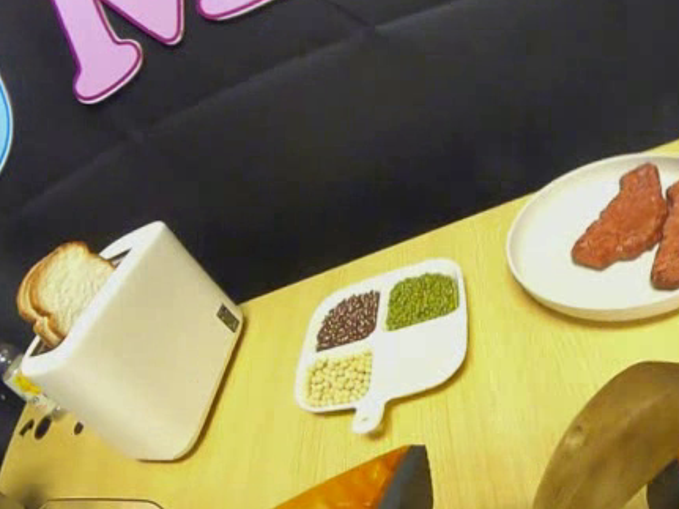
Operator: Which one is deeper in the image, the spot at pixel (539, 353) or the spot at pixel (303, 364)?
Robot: the spot at pixel (303, 364)
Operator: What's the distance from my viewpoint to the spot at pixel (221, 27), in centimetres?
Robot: 54.1 cm
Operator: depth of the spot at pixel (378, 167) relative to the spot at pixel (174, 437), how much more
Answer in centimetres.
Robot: 19.9 cm
